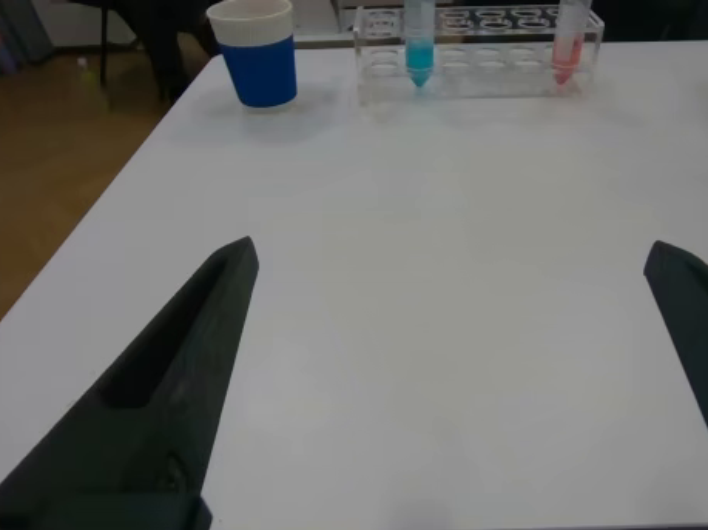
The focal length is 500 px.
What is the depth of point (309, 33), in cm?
198.6
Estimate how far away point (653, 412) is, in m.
0.250
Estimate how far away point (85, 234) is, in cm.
36.2
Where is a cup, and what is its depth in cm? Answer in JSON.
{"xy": [264, 37], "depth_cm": 44.2}
